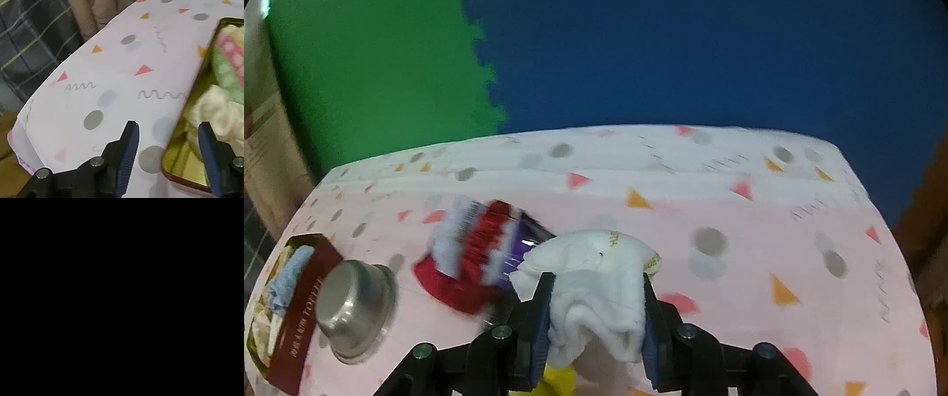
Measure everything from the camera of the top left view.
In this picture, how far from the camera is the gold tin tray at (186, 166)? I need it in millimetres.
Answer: 170 mm
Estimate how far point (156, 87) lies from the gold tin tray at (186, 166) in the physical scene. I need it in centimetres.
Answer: 11.8 cm
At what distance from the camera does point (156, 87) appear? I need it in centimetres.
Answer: 25.1 cm
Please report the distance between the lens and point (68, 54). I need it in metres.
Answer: 0.776 m
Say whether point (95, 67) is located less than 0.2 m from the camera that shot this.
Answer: no
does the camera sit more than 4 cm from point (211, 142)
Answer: yes
